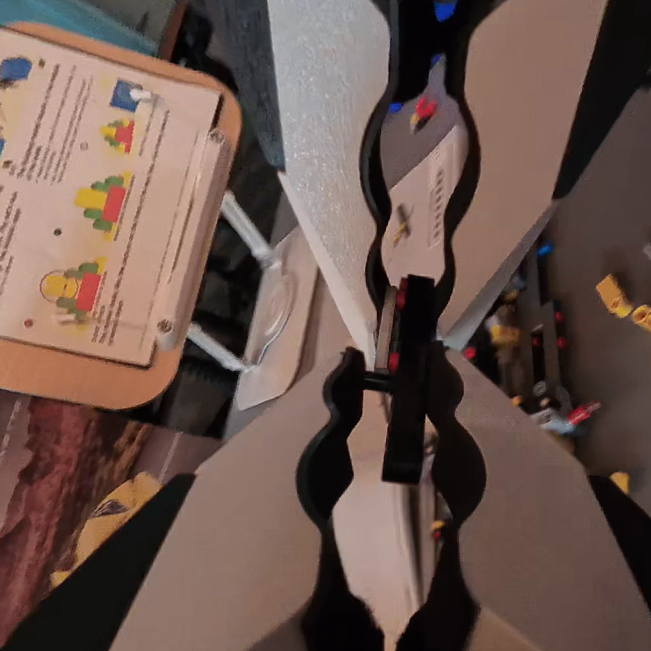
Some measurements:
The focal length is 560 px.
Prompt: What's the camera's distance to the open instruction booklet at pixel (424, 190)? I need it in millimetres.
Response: Looks like 473 mm.

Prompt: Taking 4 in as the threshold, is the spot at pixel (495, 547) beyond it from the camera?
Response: no

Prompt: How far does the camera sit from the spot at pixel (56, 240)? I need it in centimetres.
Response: Close to 54.8 cm.

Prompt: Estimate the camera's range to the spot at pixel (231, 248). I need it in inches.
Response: Estimated at 132.0 in.

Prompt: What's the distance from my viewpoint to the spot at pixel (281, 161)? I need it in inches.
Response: Approximately 5.5 in.

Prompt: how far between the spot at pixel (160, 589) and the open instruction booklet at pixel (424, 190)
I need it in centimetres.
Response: Somewhere around 43.7 cm.

